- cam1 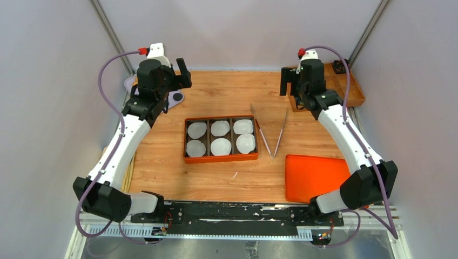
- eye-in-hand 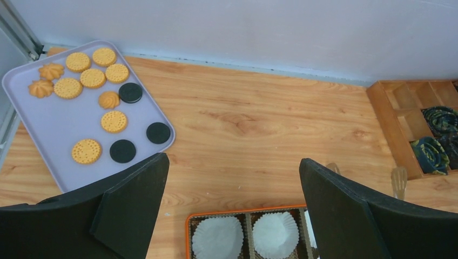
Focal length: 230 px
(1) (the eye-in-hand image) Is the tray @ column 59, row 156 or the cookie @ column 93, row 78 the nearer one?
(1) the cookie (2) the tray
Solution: 2
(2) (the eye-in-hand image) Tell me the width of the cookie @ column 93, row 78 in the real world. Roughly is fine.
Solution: 5 centimeters
